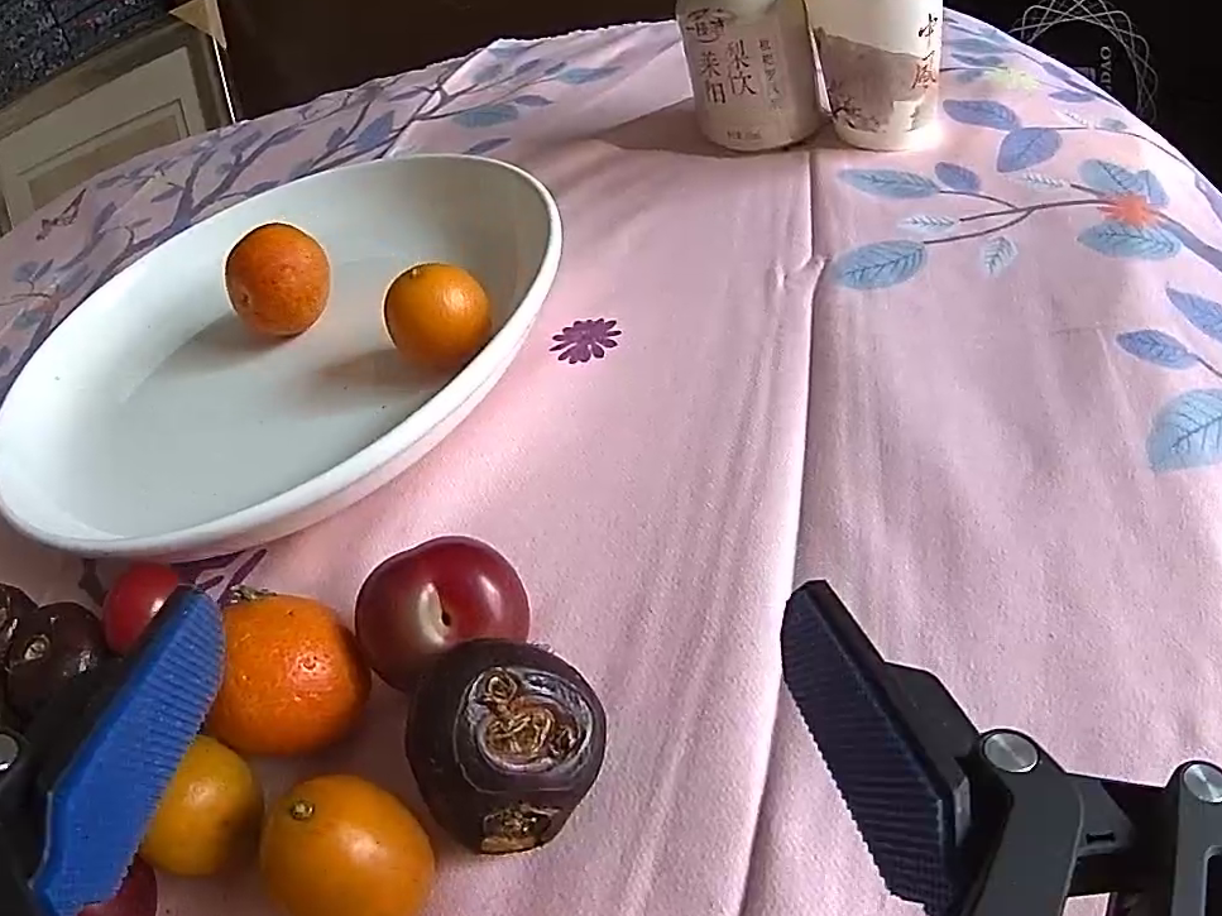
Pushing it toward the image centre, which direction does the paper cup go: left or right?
Left.

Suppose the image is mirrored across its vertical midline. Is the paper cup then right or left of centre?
Left.

